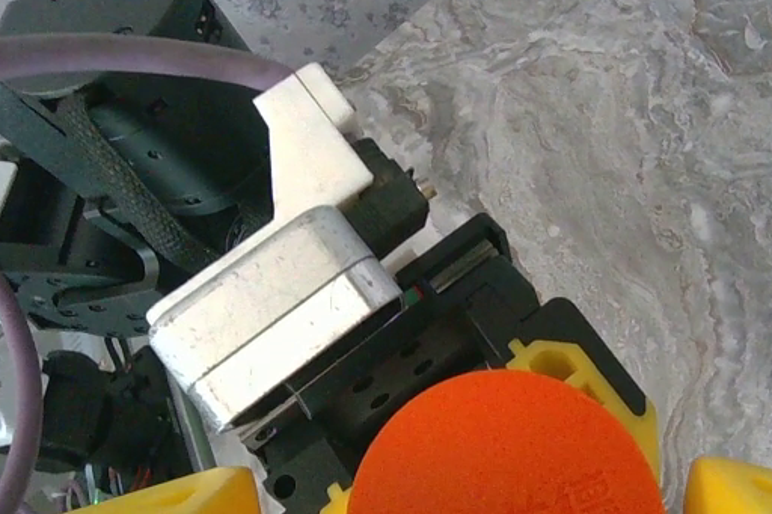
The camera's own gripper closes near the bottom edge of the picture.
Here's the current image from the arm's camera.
Side offset from my fingertips to the orange cap?
Right: 5 mm.
